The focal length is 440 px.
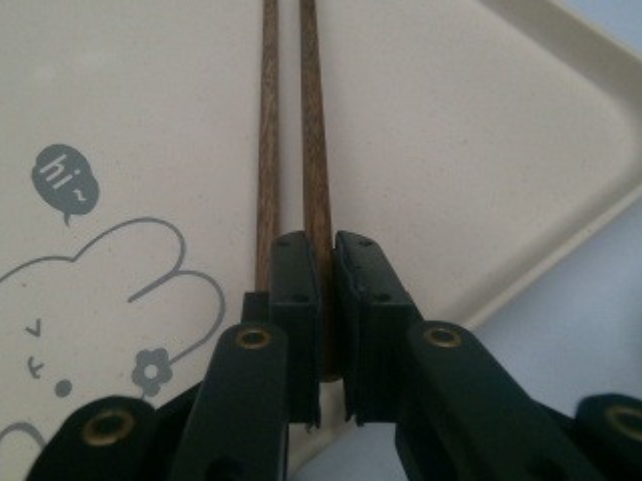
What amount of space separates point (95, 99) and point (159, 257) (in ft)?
0.236

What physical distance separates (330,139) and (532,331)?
8.6 cm

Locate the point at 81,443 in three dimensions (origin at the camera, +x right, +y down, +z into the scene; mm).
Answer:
(-29, 25, 50)

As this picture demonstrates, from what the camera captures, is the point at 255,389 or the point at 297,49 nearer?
the point at 255,389

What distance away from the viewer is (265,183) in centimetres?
13.8

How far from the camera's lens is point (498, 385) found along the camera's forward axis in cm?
6.1

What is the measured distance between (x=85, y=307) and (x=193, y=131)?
0.069 metres

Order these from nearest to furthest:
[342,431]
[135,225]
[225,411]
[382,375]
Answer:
[225,411] → [382,375] → [342,431] → [135,225]

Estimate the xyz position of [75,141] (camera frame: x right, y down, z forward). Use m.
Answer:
(-0.086, -0.035, 0.146)

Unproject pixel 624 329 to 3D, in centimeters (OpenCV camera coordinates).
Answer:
(8.5, 2.5, 13.0)

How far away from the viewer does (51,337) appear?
0.382 ft

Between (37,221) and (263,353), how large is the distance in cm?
10.8

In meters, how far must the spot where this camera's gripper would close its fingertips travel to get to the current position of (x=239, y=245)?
0.031

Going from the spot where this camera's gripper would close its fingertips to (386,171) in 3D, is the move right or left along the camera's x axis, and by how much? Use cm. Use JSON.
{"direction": "right", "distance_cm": 2.3}

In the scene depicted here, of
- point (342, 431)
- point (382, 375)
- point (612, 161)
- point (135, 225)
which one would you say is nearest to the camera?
point (382, 375)

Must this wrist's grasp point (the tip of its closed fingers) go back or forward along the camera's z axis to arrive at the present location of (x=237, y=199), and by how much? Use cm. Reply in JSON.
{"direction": "forward", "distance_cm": 2.6}

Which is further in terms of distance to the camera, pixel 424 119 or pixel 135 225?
pixel 424 119

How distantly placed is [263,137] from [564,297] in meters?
0.105

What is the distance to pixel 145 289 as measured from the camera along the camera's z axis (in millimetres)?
124

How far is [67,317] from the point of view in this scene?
11.9cm

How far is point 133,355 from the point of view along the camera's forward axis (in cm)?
11.6

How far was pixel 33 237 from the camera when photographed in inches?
5.07

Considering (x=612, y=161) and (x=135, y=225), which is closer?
(x=135, y=225)

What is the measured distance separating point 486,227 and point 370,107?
5.8 cm

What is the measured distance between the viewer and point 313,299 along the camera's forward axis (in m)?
0.076

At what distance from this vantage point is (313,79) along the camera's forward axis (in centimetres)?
15.5

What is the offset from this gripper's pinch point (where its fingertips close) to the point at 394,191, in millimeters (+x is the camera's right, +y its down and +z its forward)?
(25, -22, 31)
